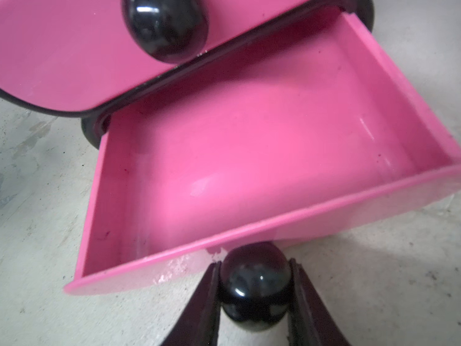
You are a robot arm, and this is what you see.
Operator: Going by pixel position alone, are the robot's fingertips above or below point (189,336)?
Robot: The robot's fingertips appear above point (189,336) in the picture.
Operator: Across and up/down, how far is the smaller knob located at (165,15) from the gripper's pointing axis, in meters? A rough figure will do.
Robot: The in-plane displacement from the gripper axis to the smaller knob located at (165,15) amounts to 0.03 meters to the left and 0.10 meters up.
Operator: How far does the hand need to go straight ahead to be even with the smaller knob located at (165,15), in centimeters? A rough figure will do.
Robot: The smaller knob located at (165,15): 2 centimeters.
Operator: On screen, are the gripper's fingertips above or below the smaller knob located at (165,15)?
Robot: The gripper's fingertips appear below the smaller knob located at (165,15) in the image.
